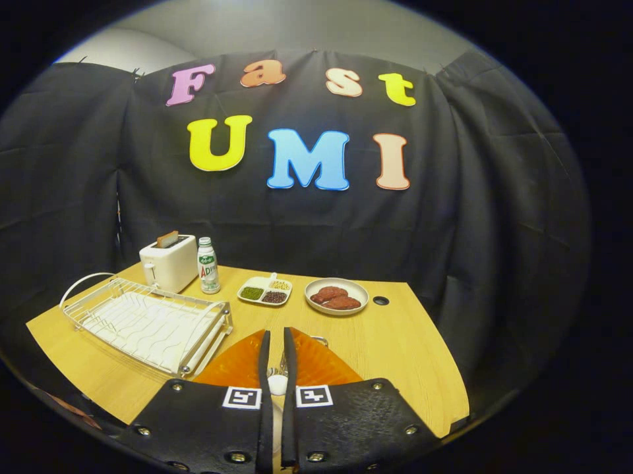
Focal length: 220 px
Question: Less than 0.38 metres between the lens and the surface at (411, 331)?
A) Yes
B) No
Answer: B)

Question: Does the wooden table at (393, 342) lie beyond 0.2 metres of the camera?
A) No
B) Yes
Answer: B)

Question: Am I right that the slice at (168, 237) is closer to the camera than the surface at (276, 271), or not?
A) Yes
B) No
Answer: A)

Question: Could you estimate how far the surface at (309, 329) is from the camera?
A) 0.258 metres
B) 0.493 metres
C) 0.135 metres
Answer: B)

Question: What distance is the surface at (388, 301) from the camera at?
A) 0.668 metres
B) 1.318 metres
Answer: A)

